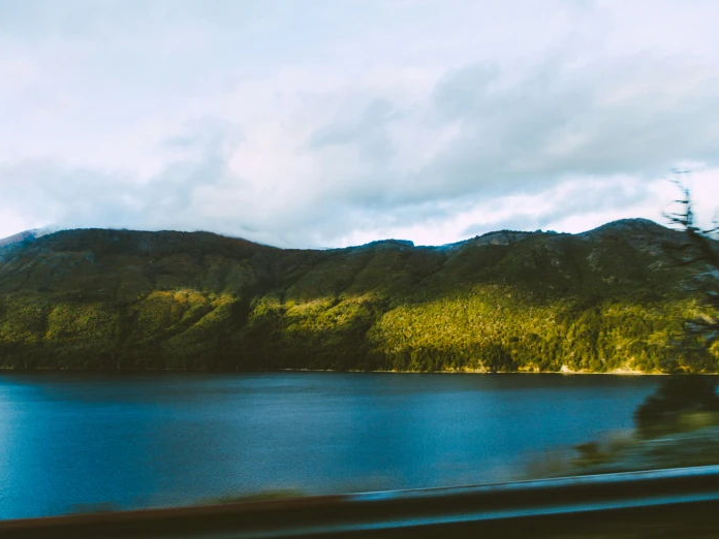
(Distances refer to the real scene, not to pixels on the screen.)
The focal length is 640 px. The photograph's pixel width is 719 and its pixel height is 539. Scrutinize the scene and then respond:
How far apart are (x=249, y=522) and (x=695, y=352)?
684 centimetres

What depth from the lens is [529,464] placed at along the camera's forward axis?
4.98 metres

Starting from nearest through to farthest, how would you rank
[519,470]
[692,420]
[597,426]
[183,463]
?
[519,470], [692,420], [183,463], [597,426]

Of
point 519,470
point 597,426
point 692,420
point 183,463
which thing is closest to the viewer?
point 519,470

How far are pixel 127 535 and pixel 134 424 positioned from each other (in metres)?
80.8

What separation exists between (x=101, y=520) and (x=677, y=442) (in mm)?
4599

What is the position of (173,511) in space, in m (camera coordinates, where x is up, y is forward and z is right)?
(-1.03, 2.71, -0.79)

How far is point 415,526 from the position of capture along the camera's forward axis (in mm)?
2753

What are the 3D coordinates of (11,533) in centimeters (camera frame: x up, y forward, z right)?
(-107, 256, -141)

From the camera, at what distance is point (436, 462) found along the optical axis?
47.3 m

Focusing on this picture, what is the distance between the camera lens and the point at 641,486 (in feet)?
10.2

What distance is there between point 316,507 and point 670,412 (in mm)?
5460

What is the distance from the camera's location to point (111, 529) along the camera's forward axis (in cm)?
264

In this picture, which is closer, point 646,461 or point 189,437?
point 646,461

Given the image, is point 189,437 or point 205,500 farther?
point 189,437

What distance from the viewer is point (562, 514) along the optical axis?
2.93 metres

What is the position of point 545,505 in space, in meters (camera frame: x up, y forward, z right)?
(-1.08, 2.95, 0.85)

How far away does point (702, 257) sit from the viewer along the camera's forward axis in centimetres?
777

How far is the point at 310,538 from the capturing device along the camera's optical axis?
2.68 m

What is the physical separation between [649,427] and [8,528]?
5.73 m

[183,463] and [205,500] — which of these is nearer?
[205,500]

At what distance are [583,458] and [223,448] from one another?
2231 inches

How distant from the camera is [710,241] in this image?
308 inches
